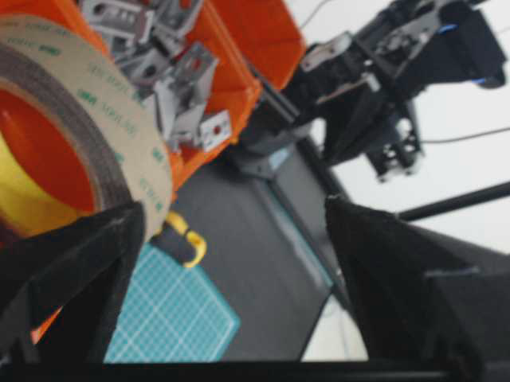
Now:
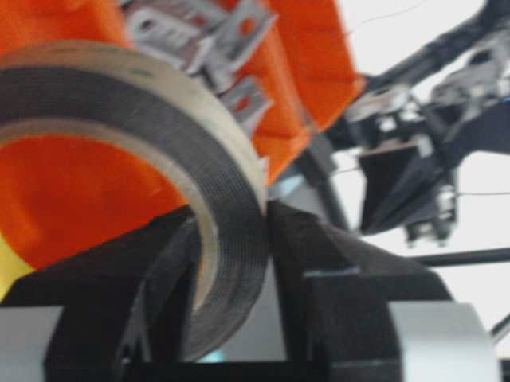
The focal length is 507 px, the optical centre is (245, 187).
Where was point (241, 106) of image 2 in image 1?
[196, 66]
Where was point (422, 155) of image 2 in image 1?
[371, 90]
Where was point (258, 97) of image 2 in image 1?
[206, 58]
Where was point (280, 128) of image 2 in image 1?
[233, 82]
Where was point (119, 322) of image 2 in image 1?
on the gripper
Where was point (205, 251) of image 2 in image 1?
moved
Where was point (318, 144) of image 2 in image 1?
[274, 96]
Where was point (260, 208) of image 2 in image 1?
moved
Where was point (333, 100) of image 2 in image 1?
[284, 58]
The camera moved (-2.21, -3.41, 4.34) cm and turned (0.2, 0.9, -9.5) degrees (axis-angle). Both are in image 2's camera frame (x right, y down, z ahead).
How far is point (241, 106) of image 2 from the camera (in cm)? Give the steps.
Same point in image 1: (196, 66)
Lens distortion: small
With the camera's turn undone = (196, 66) rotated by (-0.2, -0.9, 9.5) degrees = (209, 61)
Disparity in y = 61 − 106 = -45 px
Pixels from centre = 61 − 187 = -126 px
Depth = (focal length × move down − pixels from centre × move ahead) / disparity = (507 × (-3.41) − (-126) × 4.34) / (-45) = (-1728.87 − (-546.84)) / (-45) = -1182.03 / (-45) = 26.3 cm
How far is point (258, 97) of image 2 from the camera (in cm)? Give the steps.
Same point in image 1: (206, 58)
Lens distortion: small
With the camera's turn undone = (206, 58) rotated by (-0.2, -0.9, 9.5) degrees = (220, 54)
Disparity in y = 54 − 97 = -43 px
Pixels from centre = 54 − 187 = -133 px
Depth = (focal length × move down − pixels from centre × move ahead) / disparity = (507 × (-3.41) − (-133) × 4.34) / (-43) = (-1728.87 − (-577.22)) / (-43) = -1151.65 / (-43) = 26.8 cm
